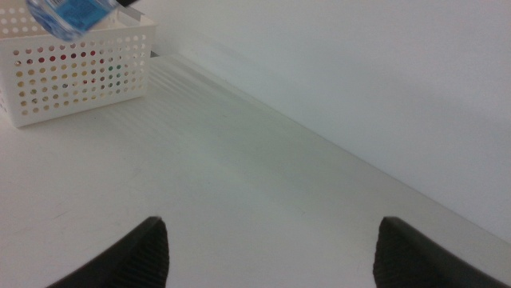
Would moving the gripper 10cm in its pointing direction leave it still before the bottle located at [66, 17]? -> yes
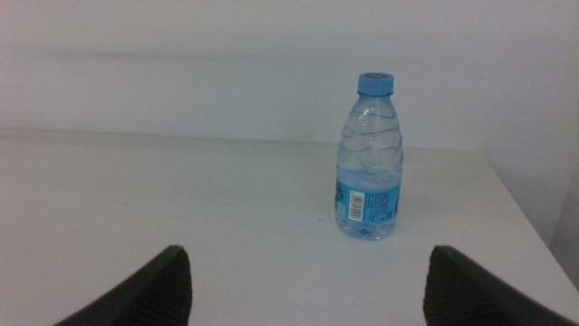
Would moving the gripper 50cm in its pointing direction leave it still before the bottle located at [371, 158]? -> no
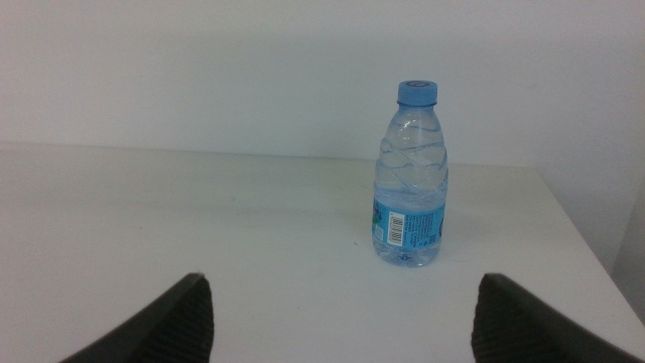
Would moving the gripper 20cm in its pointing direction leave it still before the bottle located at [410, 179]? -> yes
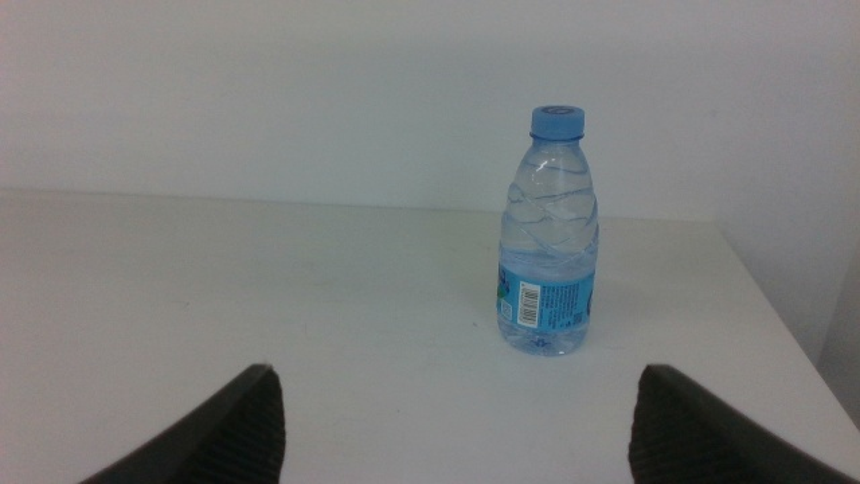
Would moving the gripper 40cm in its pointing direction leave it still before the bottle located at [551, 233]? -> no
